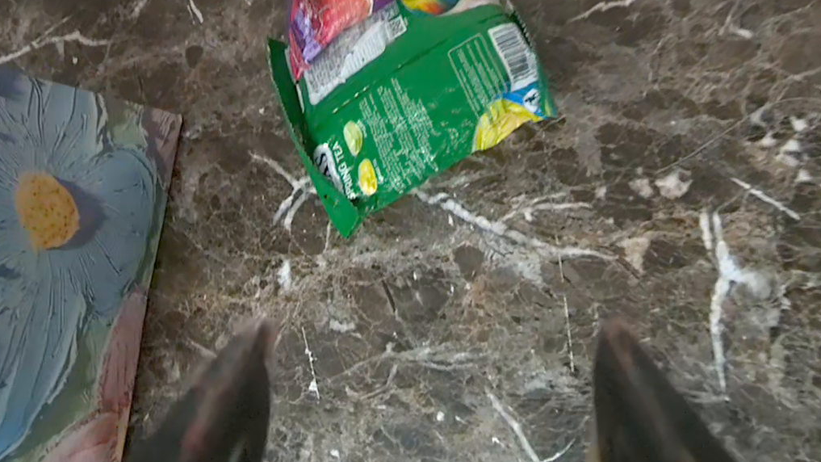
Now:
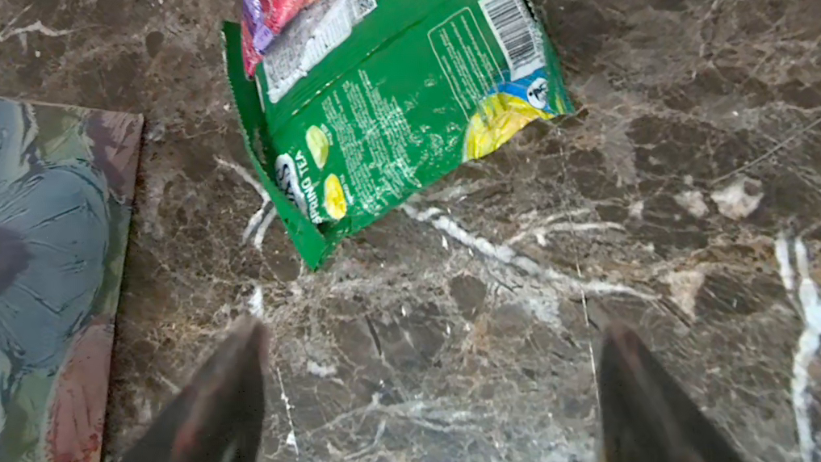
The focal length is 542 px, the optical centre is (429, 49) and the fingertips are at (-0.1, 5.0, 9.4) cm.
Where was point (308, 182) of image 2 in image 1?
[343, 166]
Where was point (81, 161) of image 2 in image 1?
[139, 147]
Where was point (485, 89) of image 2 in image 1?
[492, 95]
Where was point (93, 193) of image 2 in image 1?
[146, 175]
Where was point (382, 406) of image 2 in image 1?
[394, 353]
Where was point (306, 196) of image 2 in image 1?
[342, 177]
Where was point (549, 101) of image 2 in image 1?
[540, 106]
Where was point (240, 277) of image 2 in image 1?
[269, 253]
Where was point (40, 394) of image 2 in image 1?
[100, 340]
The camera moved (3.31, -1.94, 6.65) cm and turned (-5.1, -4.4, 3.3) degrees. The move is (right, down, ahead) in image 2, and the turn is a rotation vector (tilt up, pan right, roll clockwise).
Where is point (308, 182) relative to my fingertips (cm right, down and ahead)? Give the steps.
Same point in image 1: (343, 166)
Lens distortion: small
With the camera's turn undone = (343, 166) rotated by (5.1, 4.4, -3.3) degrees = (392, 119)
Disparity in x = 392 - 308 = 84 px
Pixels from centre = 392 - 429 = -37 px
Depth = (focal length × move right - pixels from centre × move ahead) / disparity = (542 × 3.31 - (-37) × 6.65) / 84 = (1794.02 - (-246.05)) / 84 = 2040.07 / 84 = 24.3 cm
Right of the camera ≈ -5.5 cm
Down from the camera ≈ 5.6 cm
From the fingertips = (right, down, depth) - fingertips = (-5.5, 5.6, 24.3) - (-0.1, 5.0, 9.4) = (-5.4, 0.6, 14.9) cm
Would the fingertips close on that exact spot? no
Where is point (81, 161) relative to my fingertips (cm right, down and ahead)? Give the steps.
Same point in image 1: (139, 147)
Lens distortion: small
With the camera's turn undone = (139, 147) rotated by (5.1, 4.4, -3.3) degrees = (198, 110)
Disparity in x = 198 - 81 = 117 px
Pixels from centre = 198 - 429 = -231 px
Depth = (focal length × move right - pixels from centre × move ahead) / disparity = (542 × 3.31 - (-231) × 6.65) / 117 = (1794.02 - (-1536.15)) / 117 = 3330.17 / 117 = 28.5 cm
Right of the camera ≈ -18.3 cm
Down from the camera ≈ 5.6 cm
From the fingertips = (right, down, depth) - fingertips = (-18.3, 5.6, 28.5) - (-0.1, 5.0, 9.4) = (-18.2, 0.6, 19.1) cm
Would the fingertips close on that exact spot? no
